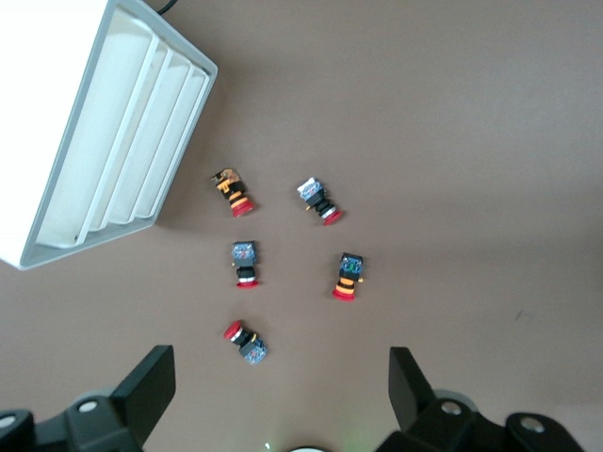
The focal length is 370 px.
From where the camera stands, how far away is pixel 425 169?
1.942 feet

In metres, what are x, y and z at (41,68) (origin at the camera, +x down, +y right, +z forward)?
(-0.145, -0.235, 0.324)

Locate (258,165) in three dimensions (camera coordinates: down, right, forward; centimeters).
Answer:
(-10.8, -7.6, 60.8)

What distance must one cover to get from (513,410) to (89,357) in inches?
31.26

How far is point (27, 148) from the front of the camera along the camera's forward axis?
0.338m

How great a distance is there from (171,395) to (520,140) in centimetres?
62.0

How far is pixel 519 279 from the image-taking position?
0.614m

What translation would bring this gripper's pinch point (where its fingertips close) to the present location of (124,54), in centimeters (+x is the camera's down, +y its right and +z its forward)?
(-23.8, -16.9, 19.6)

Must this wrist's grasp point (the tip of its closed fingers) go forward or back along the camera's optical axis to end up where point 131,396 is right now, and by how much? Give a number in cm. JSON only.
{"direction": "back", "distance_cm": 4.9}

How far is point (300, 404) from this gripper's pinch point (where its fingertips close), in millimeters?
582

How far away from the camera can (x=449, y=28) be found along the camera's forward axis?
0.553 m

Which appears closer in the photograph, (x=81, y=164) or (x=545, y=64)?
(x=81, y=164)

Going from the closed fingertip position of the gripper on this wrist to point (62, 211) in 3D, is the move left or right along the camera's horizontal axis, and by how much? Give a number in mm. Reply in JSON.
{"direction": "left", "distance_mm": 250}

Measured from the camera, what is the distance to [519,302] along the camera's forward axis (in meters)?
0.620

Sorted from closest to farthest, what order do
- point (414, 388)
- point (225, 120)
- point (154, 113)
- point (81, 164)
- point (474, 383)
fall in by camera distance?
point (414, 388)
point (81, 164)
point (154, 113)
point (225, 120)
point (474, 383)

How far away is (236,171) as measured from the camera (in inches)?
24.10

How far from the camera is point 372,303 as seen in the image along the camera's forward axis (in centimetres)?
63.8

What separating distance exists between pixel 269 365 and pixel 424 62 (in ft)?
1.899

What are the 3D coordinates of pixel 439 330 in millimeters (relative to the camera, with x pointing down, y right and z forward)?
(176, 237, 638)

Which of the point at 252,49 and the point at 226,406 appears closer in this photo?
the point at 252,49

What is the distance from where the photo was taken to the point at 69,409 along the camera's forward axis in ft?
0.345

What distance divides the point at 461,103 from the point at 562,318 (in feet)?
1.334

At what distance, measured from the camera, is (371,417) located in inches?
26.66

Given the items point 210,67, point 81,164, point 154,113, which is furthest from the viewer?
point 210,67

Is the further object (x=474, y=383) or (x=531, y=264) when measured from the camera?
(x=474, y=383)

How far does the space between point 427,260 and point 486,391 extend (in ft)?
0.887

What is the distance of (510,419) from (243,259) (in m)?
0.536
